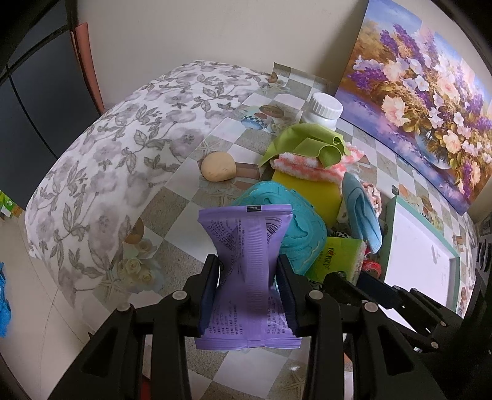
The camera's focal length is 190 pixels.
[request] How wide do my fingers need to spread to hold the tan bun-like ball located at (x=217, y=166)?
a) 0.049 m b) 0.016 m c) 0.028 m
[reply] a) 0.049 m
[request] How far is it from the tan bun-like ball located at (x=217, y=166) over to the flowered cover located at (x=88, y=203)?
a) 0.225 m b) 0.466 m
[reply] a) 0.225 m
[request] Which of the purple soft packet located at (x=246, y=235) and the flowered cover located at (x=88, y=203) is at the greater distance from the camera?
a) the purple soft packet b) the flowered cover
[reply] b) the flowered cover
